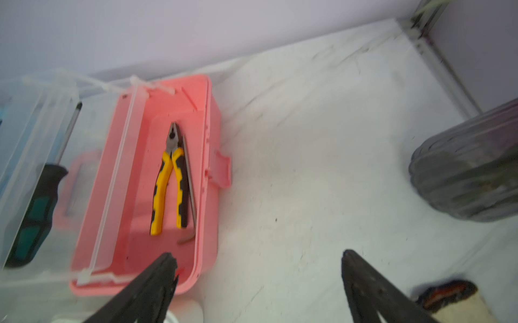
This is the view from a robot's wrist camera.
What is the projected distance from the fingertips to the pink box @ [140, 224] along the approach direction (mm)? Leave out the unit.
148
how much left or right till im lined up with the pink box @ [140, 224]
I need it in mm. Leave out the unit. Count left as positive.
183
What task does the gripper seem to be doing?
It seems to be putting tools into a box or taking them out.
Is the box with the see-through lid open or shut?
The box is open.
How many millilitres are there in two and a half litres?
2,500 millilitres
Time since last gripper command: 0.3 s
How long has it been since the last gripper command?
It has been 0.3 seconds since the last gripper command.
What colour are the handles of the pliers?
Yellow and black
